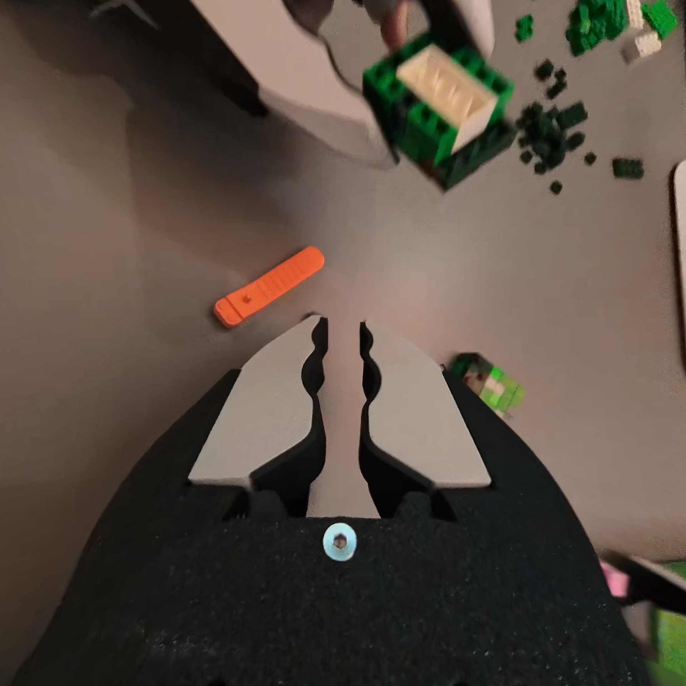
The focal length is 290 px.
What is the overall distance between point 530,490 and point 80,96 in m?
0.267

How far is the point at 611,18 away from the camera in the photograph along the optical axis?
0.259m

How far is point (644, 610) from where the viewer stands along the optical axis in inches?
7.61

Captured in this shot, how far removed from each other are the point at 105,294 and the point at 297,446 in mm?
154

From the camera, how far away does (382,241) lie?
20.0 cm

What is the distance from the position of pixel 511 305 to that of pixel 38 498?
1.018 ft

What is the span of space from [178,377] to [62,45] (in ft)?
0.630

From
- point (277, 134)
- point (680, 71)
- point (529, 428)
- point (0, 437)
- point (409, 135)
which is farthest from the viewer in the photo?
point (680, 71)

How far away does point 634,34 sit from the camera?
280mm

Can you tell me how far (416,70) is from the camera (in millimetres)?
98

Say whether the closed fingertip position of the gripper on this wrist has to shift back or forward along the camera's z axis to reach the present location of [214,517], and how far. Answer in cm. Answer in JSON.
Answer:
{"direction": "back", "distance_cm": 8.7}

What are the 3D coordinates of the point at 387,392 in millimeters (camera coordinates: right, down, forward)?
(13, 15, 86)

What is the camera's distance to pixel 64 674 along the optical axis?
37mm

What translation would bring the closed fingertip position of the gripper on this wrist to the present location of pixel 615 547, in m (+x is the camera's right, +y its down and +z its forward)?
(0.219, 0.174, 0.088)

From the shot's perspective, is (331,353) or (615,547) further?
(615,547)

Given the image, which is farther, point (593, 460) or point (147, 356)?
point (593, 460)

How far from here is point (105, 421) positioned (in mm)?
151

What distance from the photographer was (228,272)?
6.78 inches

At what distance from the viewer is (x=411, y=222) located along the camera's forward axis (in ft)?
0.678

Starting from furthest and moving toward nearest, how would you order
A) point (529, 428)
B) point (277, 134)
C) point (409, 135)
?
1. point (529, 428)
2. point (277, 134)
3. point (409, 135)

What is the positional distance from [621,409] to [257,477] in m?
0.315

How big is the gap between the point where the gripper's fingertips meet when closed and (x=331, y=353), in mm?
45

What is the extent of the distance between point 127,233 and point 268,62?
0.388ft

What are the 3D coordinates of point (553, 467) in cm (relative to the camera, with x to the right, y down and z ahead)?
(16.3, 9.6, 22.3)

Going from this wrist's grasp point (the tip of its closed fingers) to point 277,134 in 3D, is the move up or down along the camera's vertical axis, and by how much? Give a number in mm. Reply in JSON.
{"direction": "up", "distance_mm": 124}

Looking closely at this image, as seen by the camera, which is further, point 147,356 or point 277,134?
point 277,134

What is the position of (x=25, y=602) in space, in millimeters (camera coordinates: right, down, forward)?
(-151, 123, 137)
